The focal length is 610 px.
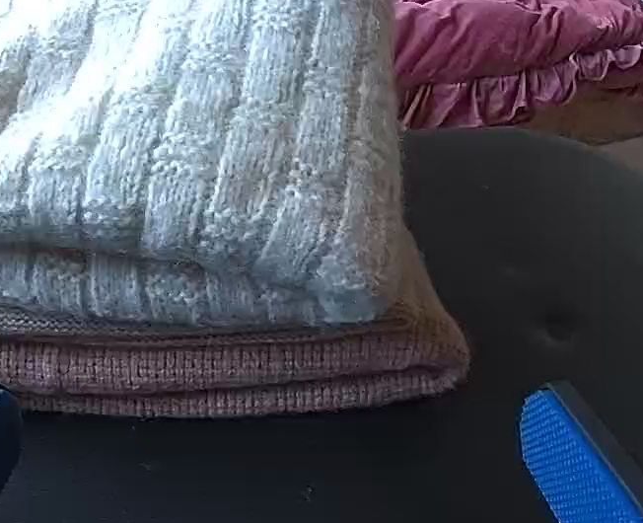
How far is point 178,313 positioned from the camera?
0.628 feet

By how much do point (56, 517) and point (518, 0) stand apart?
1.359 metres

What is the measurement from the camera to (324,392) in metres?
0.245

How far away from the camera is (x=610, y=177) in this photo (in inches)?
17.59

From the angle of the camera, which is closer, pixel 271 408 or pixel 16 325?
pixel 16 325

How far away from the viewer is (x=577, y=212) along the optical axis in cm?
40.0

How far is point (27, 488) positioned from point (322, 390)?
0.405 feet

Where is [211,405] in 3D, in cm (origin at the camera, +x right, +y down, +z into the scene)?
(-4.3, 5.8, 23.7)

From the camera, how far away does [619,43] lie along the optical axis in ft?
3.805

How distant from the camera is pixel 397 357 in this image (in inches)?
9.49

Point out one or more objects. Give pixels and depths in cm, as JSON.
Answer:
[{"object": "red cover", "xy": [554, 46], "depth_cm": 103.6}]

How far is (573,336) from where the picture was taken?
0.948ft

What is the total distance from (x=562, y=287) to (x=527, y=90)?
78.7 centimetres

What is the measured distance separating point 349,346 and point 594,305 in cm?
15.8

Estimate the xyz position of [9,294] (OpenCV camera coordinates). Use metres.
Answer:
(-0.099, 0.012, 0.177)

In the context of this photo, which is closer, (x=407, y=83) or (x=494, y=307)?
(x=494, y=307)

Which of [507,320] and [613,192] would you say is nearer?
[507,320]

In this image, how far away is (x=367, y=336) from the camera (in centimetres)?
23.8
